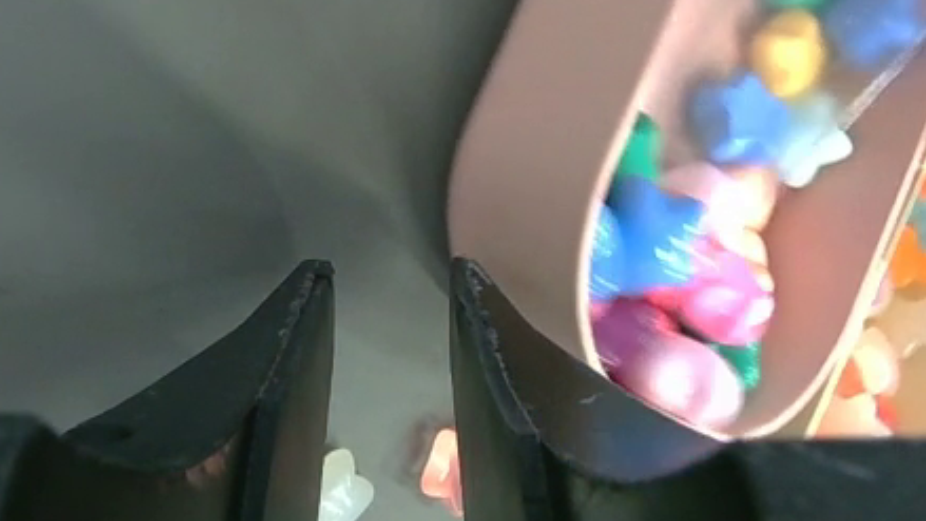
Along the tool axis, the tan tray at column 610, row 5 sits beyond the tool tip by three centimetres.
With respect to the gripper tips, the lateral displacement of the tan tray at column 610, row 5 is four centimetres right.
